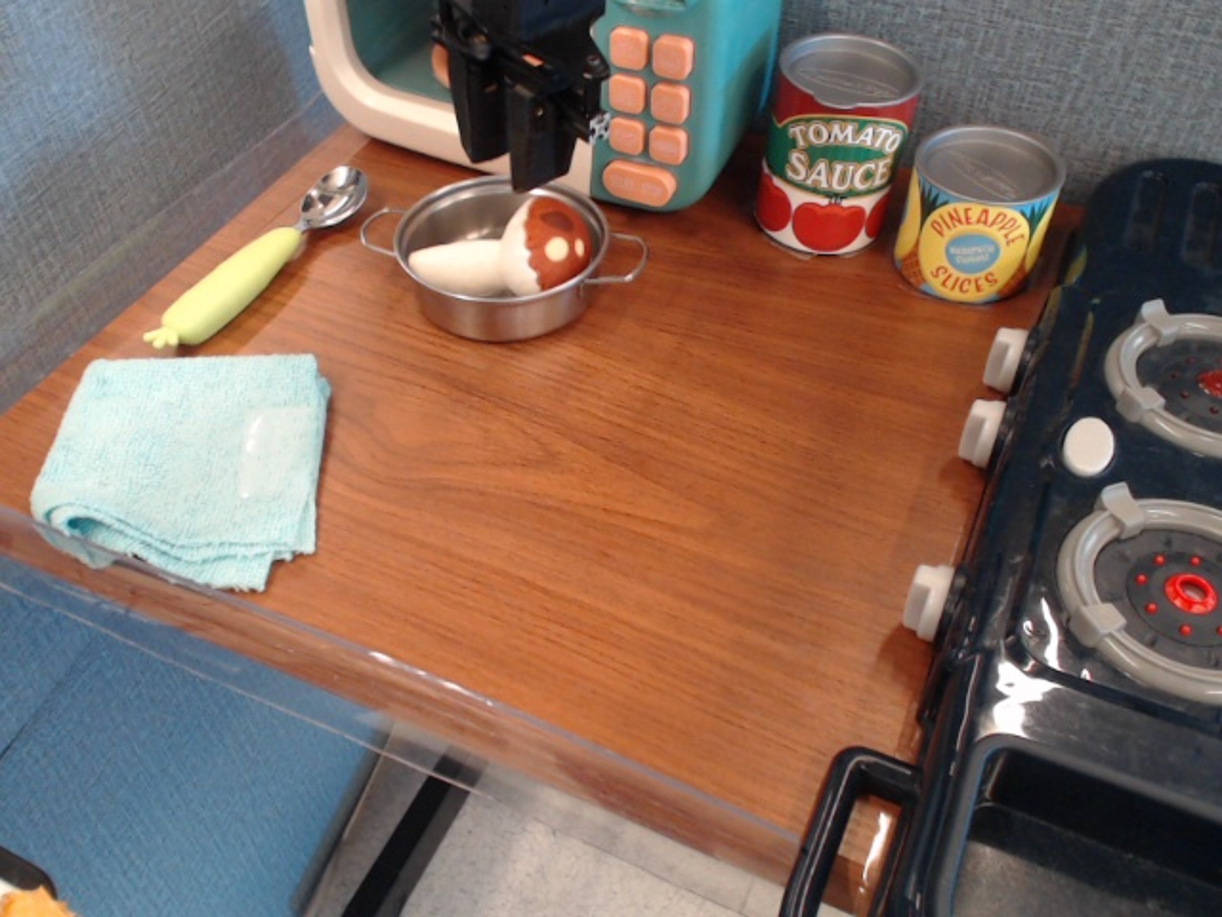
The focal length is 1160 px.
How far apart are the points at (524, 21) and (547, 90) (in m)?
0.03
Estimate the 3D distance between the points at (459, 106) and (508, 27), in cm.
5.6
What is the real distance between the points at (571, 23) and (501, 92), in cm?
5.1
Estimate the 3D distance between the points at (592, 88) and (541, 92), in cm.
2.2
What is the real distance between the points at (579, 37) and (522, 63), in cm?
3.1
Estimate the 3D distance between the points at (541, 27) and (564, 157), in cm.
5.7
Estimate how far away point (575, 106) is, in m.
0.44
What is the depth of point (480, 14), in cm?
44.0
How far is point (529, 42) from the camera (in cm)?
43.3
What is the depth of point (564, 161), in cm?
48.0
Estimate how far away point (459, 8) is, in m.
0.45
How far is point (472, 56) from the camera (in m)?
0.46
